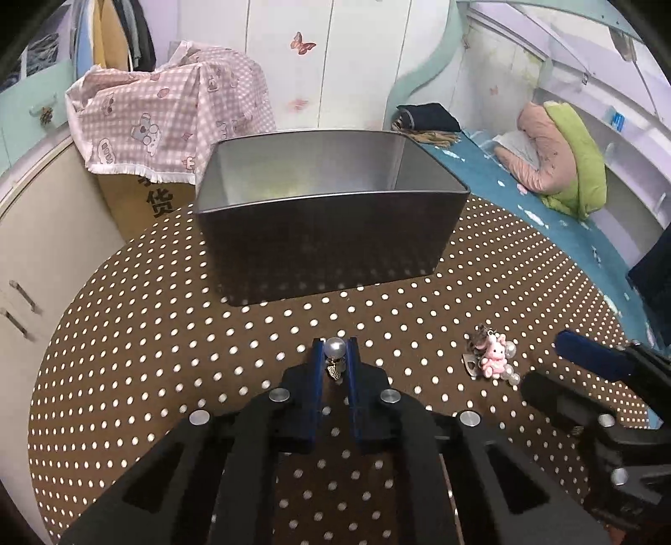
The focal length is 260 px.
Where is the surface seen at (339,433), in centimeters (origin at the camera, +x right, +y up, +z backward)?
(0.1, -7.2, -10.8)

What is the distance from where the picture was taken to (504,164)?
1.137 metres

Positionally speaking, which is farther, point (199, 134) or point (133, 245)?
point (199, 134)

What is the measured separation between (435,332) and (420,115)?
1330mm

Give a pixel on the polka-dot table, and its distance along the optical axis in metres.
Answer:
(147, 336), 0.127 metres

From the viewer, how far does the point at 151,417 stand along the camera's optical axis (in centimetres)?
9.7

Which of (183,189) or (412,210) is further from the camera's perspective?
(183,189)

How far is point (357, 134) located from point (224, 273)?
0.456ft

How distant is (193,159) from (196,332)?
59.0 cm

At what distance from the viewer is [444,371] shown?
13.1 cm

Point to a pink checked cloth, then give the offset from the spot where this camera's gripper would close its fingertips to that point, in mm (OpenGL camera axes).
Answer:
(168,113), offset (-407, 439, -299)

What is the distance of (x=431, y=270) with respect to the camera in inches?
6.85

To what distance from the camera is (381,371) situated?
0.311 feet

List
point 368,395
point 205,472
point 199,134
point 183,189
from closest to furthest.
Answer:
point 205,472 → point 368,395 → point 199,134 → point 183,189

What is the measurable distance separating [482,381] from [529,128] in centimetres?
156.7

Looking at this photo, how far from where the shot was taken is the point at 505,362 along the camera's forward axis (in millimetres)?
122

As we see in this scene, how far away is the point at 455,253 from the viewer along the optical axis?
19.5 centimetres

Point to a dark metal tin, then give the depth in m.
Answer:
(327, 243), 0.128 m

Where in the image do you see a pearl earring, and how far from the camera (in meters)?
[336, 348], 0.128 meters

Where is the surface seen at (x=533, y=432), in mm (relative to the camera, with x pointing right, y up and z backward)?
(120, -92, -103)

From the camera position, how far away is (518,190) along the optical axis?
0.992m
